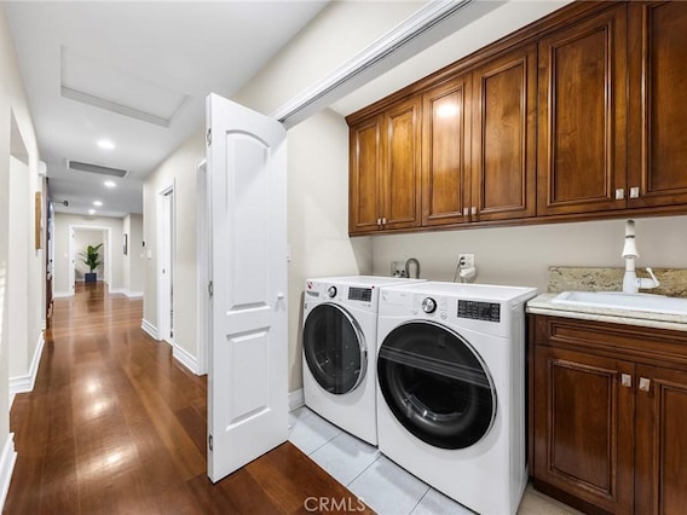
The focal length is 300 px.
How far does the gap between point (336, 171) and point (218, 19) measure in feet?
4.02

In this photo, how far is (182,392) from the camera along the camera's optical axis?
8.39 ft

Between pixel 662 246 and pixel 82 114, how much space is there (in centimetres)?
441

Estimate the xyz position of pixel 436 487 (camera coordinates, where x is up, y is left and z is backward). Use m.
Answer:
(-1.12, -0.45, -1.45)

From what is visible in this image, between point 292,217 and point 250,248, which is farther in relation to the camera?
point 292,217

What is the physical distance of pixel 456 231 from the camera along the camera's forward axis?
7.46ft

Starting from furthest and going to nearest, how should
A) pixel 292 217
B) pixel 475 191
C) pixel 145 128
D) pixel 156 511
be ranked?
pixel 145 128 > pixel 292 217 > pixel 475 191 > pixel 156 511

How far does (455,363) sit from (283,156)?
152 cm

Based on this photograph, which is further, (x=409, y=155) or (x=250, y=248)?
(x=409, y=155)

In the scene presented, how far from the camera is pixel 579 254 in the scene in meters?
1.74

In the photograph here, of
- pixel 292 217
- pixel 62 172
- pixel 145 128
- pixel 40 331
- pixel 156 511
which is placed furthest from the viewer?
pixel 62 172

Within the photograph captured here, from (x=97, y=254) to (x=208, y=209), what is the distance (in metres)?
12.1

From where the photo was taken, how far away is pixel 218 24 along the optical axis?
1.75 m

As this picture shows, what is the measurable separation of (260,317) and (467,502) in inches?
52.7

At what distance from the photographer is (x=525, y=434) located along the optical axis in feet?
4.69

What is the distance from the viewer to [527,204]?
1660 millimetres

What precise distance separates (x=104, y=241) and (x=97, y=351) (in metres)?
8.32

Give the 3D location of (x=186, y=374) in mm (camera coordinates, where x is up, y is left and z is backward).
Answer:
(-1153, 1548, -2969)

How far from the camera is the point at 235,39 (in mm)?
1874

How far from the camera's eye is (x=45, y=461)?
168cm

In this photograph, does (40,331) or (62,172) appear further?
(62,172)

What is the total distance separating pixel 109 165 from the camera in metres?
4.21

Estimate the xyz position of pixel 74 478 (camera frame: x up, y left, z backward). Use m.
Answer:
(-1.14, 1.39, -1.55)
